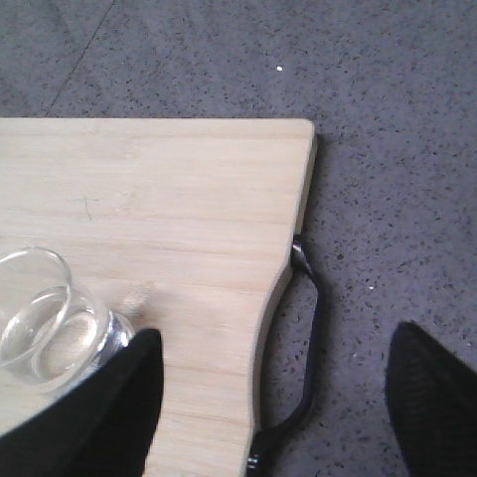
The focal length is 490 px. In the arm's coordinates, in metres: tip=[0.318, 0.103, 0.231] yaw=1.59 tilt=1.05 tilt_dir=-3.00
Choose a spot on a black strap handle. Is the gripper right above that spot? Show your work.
Black strap handle: pixel (267, 439)
Going straight down, the gripper lands at: (341, 467)
Gap right in the picture ≈ -0.027 m
Gap up in the picture ≈ 0.009 m
Picture right, in the arm's axes = (cos(yaw), sin(yaw)) = (cos(1.59), sin(1.59)) = (-0.019, 1.000)
Picture up, in the arm's axes = (-sin(yaw), cos(yaw)) = (-1.000, -0.019)
Move = gap right * picture right + gap up * picture up = -0.027 * (-0.019, 1.000) + 0.009 * (-1.000, -0.019) = (-0.008, -0.027) m
Target = tip + move = (0.318, 0.103) + (-0.008, -0.027) = (0.310, 0.076) m
Length of the move = sqrt((-0.008)^2 + (-0.027)^2) = 0.028 m
Lined up (within 0.02 m)? 0.028 >= 0.02, so no
